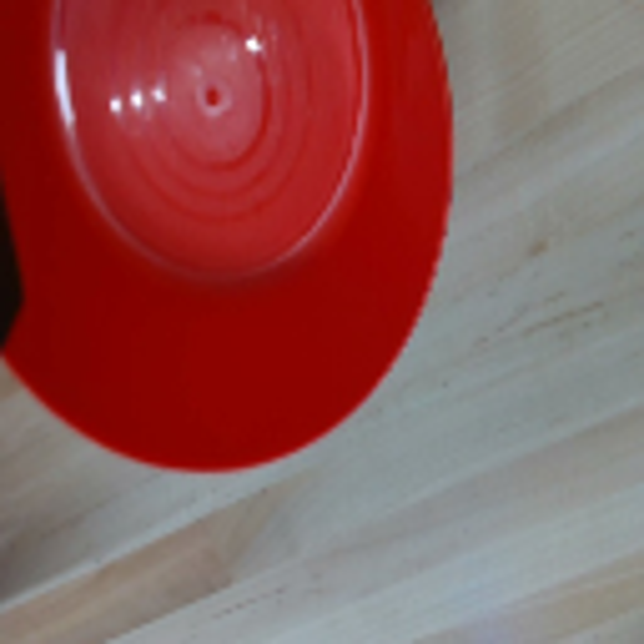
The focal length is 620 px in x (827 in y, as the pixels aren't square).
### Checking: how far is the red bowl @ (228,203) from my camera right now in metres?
0.193 m

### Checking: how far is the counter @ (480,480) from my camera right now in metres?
0.270 m

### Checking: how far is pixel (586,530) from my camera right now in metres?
0.289 m

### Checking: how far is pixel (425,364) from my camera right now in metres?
0.239 m

